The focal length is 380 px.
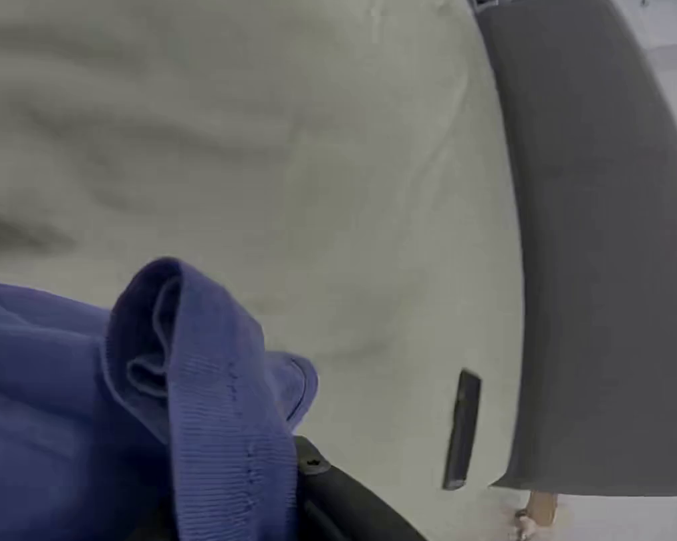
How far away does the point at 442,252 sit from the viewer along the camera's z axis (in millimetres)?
427

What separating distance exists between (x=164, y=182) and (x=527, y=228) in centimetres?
91.5

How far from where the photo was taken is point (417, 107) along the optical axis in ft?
1.379

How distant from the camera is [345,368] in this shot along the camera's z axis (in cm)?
25.8

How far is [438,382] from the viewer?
1.294 feet

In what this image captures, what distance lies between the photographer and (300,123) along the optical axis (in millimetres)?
240

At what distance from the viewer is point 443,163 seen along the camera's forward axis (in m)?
0.465

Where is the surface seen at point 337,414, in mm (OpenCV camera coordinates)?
(2, 98, 248)

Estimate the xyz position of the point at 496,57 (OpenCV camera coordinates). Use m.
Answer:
(0.534, -0.669, 1.047)

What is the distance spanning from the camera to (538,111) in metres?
0.930

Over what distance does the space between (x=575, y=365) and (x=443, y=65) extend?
0.660m

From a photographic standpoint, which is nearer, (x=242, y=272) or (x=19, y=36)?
(x=19, y=36)

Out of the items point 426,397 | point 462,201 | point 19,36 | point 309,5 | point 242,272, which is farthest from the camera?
point 462,201

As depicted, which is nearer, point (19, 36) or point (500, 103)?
point (19, 36)

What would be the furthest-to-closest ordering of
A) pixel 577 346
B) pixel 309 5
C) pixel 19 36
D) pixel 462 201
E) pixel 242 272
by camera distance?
pixel 577 346
pixel 462 201
pixel 309 5
pixel 242 272
pixel 19 36

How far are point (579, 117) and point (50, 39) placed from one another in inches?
43.84

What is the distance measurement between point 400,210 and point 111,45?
27.0 centimetres

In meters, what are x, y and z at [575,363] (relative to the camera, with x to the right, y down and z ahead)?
(0.531, 0.198, 0.736)

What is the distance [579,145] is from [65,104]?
1.060 metres

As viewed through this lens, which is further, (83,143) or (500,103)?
(500,103)

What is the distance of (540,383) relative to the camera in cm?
77.0

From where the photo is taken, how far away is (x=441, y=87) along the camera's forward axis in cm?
51.6

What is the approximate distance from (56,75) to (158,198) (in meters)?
0.073
